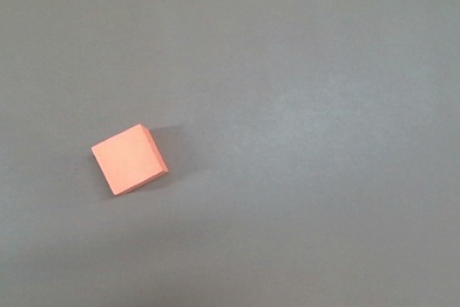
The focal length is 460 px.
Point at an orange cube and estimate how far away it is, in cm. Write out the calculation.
Location: (129, 159)
Endpoints: (104, 172), (156, 146)
Size in pixels = sqrt((156 - 104)^2 + (172 - 146)^2) = 58 px
Real size: about 6.6 cm
Depth = focal length * real size / size in pixels = 460 * 6.6 / 58 = 52.3 cm
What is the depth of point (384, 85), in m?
0.559
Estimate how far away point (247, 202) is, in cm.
57.3
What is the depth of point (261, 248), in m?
0.579
